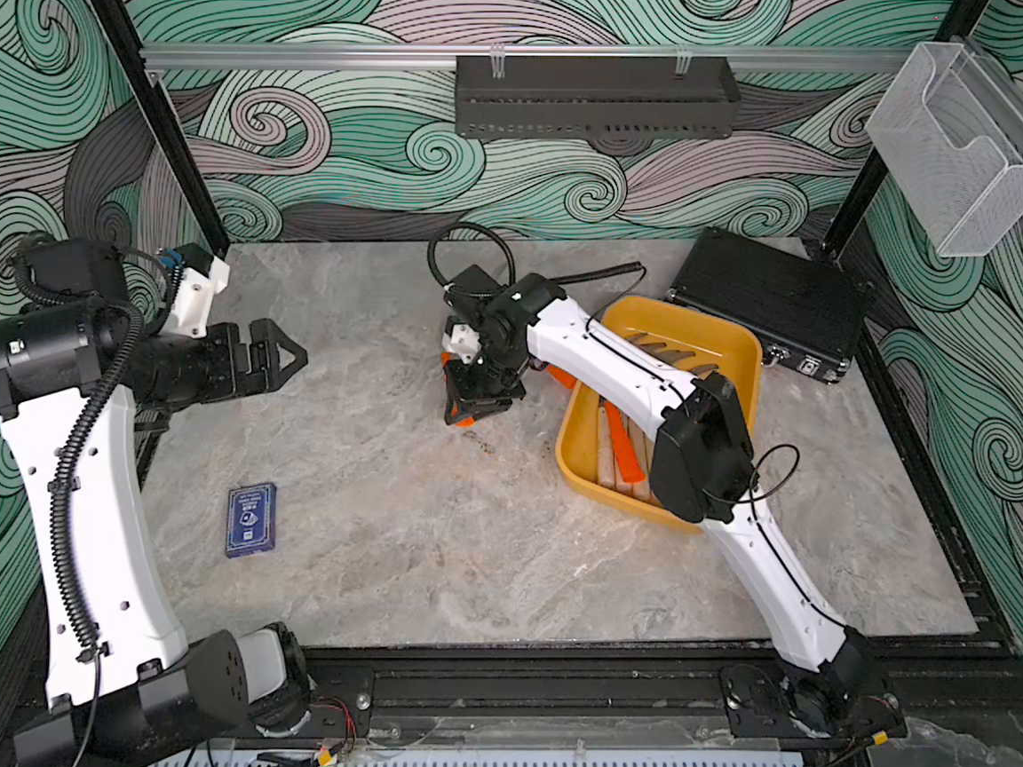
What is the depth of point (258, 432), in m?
0.982
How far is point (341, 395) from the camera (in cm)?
102.3
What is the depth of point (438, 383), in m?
1.036
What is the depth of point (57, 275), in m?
0.477
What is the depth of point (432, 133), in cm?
109.3
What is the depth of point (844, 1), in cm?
92.5
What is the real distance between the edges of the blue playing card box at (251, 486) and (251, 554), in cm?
9.0
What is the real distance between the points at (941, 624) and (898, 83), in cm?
73.1
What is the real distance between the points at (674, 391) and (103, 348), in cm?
46.6
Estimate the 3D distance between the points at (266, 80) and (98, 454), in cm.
77.3
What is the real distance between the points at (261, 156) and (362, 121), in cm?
20.1
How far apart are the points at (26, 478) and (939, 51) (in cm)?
118.4
